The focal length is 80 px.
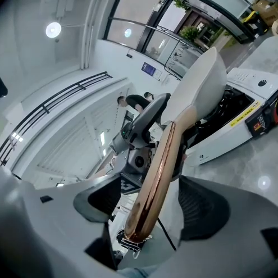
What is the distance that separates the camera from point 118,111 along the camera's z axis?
3.76m

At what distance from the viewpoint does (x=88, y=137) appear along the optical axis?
2.88 meters

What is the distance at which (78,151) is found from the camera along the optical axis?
2.71 metres

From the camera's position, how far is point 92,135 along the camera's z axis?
2833mm

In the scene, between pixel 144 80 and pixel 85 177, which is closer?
pixel 144 80

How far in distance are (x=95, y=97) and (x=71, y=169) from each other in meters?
2.89

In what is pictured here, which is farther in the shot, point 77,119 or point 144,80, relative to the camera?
point 144,80

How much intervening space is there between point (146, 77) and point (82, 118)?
2.11m

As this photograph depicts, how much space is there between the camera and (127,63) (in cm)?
204.8

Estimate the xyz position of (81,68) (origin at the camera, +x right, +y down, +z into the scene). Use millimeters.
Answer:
(-2282, -2667, 2373)

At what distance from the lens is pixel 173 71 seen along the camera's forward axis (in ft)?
5.78

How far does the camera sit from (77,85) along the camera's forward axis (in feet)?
6.41

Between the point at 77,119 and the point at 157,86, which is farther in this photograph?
the point at 157,86

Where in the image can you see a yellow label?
(245, 114)

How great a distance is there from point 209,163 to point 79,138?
300.7 centimetres

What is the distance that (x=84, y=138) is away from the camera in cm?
260.0

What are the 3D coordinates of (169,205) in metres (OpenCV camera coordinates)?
(0.096, 0.226, 0.231)

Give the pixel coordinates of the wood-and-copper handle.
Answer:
(156, 162)

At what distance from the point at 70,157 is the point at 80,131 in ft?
3.19
